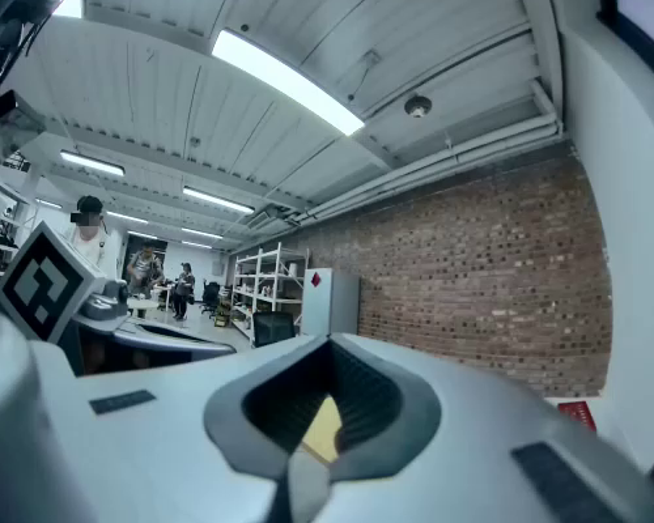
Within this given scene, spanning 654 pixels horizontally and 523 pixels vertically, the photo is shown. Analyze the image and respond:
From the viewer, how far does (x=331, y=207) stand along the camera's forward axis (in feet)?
9.214

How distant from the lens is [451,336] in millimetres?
1648

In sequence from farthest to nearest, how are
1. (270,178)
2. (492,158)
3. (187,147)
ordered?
(270,178) > (187,147) > (492,158)

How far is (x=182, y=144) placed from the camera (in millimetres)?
1926

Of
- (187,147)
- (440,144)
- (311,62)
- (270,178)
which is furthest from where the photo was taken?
(270,178)

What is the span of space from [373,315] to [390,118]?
7.179 feet

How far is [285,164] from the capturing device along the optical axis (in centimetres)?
238.2

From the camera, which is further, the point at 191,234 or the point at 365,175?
the point at 191,234

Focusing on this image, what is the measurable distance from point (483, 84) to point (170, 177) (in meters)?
4.374

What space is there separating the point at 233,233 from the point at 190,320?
97.68 inches

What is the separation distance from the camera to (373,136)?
179.2 centimetres

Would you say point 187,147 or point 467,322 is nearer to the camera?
point 467,322

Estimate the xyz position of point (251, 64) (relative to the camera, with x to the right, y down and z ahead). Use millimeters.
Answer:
(-470, -1163, 806)

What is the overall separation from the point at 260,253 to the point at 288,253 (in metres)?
0.822

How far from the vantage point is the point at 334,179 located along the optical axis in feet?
8.888

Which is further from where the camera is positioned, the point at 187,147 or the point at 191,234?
the point at 191,234

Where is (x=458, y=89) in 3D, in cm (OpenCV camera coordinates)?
(108.2, -137.0, 105.9)

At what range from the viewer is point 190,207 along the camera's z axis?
3726 mm

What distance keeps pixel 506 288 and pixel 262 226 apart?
420.1 centimetres

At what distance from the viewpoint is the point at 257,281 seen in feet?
12.197

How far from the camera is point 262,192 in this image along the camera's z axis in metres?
2.937

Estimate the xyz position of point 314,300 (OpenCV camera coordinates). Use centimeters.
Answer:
(-14.7, 45.9, 234.4)

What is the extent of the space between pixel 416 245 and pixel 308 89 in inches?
70.86
